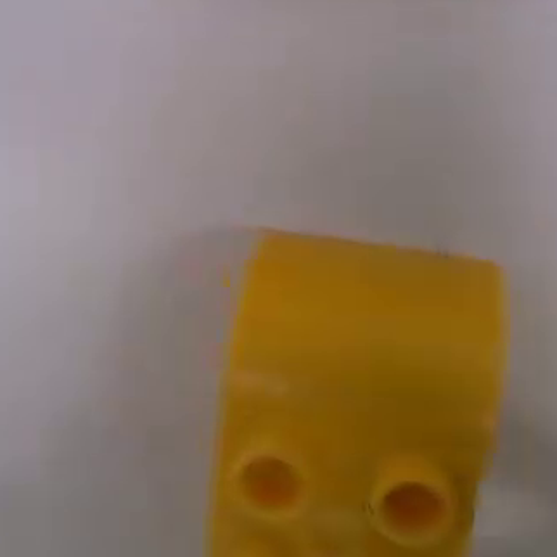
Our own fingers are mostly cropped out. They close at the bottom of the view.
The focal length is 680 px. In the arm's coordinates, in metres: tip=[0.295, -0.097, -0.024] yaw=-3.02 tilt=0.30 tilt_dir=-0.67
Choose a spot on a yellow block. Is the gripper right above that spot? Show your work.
Yellow block: pixel (358, 452)
Going straight down, the gripper lands at: (303, 538)
Gap right in the image ~ 0.010 m
Gap up in the image ~ 0.021 m
Image right, in the arm's axes = (cos(yaw), sin(yaw)) = (cos(-3.02), sin(-3.02)) = (-0.993, -0.121)
Image up, in the arm's axes = (-sin(yaw), cos(yaw)) = (0.121, -0.993)
Move = gap right * image right + gap up * image up = 0.010 * (-0.993, -0.121) + 0.021 * (0.121, -0.993) = (-0.007, -0.022) m
New position = tip + move = (0.295, -0.097) + (-0.007, -0.022) = (0.288, -0.119) m
Distance to move = sqrt((-0.007)**2 + (-0.022)**2) = 0.023 m
Lined up (within 0.02 m)? 0.023 >= 0.02, so no
